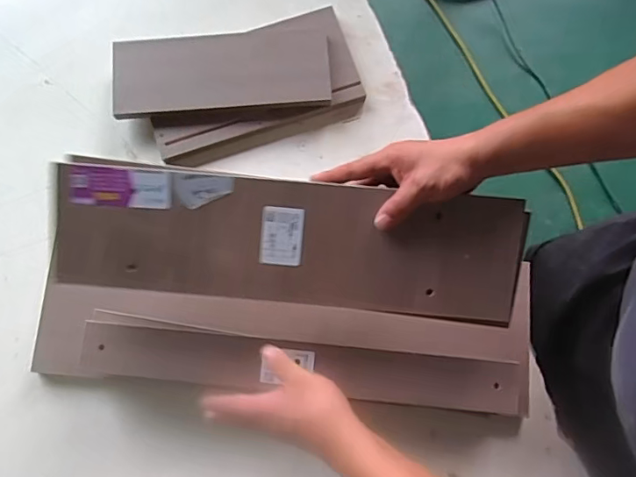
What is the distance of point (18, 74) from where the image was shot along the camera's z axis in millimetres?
786

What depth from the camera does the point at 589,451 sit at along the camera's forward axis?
65.9 cm

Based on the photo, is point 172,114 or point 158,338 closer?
point 158,338

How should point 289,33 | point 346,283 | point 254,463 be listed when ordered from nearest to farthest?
point 346,283 < point 254,463 < point 289,33

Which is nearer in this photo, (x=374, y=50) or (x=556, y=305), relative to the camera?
(x=556, y=305)

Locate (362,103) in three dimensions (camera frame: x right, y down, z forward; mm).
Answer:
(66, -202, 765)

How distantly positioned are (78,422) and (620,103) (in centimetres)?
71.8

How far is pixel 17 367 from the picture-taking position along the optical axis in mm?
682

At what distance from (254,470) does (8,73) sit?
27.85 inches

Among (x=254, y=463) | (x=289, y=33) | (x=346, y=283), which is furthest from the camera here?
(x=289, y=33)

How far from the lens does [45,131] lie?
764mm

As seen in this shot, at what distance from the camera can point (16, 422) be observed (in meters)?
0.666

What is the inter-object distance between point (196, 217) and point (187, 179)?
1.67 inches

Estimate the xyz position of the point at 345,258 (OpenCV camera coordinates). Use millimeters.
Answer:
(30, 22, 563)

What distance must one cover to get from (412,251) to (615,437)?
37.0cm

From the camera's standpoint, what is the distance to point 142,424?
26.74 inches

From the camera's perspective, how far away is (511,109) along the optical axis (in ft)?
6.281

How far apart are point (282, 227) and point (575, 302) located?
390 mm

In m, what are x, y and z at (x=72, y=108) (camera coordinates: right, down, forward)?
(-0.381, -0.202, 0.778)

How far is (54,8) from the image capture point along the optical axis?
0.818m

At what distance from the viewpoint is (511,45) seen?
6.564ft

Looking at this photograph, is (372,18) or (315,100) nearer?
(315,100)

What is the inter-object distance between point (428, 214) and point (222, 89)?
1.181ft
